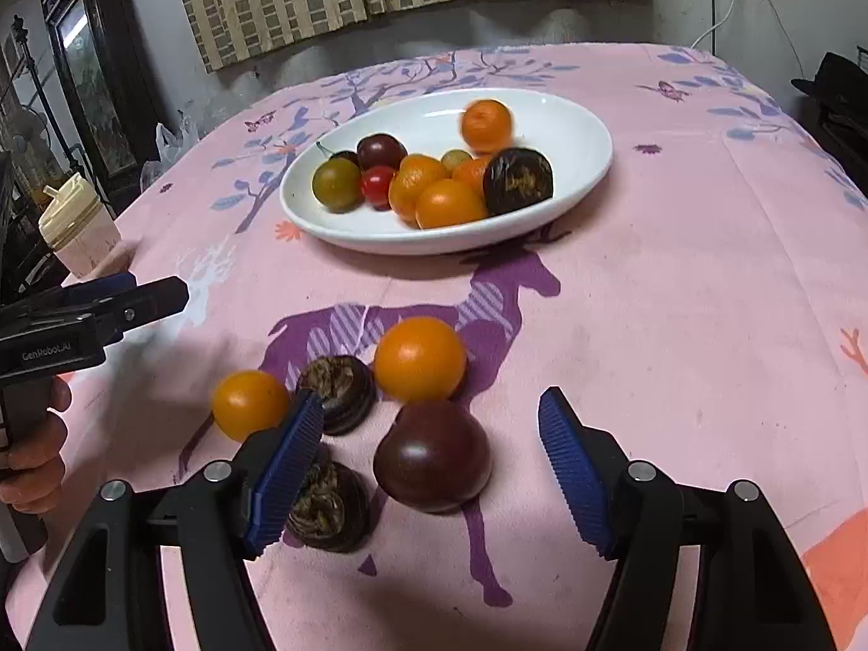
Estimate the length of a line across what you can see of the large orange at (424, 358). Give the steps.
Real size ≈ 3.9 cm
Edge pixels: (372, 363), (467, 355)
Apparent size = √((467 - 372)² + (363 - 355)²) = 95 px
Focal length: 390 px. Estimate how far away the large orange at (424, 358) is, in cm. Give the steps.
Depth = focal length × real size / apparent size = 390 × 3.9 / 95 = 16.0 cm
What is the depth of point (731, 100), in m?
0.317
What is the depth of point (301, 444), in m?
0.095
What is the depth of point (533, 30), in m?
0.879
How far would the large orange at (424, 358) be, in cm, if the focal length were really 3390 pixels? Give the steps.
Depth = focal length × real size / apparent size = 3390 × 3.9 / 95 = 139.2 cm
